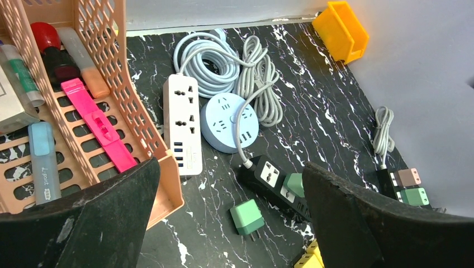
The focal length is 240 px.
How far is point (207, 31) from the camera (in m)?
0.509
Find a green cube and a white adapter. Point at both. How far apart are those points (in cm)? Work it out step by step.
Green cube: at (247, 218), depth: about 37.9 cm
White adapter: at (180, 86), depth: about 37.7 cm
Gap across the image: about 23.1 cm
Depth gap = 37.9 - 37.7 = 0.2 cm
Straight-line distance = sqrt(gap across the image^2 + depth gap^2) = sqrt(23.1^2 + 0.2^2) = 23.1 cm
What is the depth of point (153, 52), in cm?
43.1
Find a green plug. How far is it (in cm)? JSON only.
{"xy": [293, 180], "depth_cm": 40.4}
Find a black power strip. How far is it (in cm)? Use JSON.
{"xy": [264, 178], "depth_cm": 40.0}
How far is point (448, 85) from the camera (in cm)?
65.4
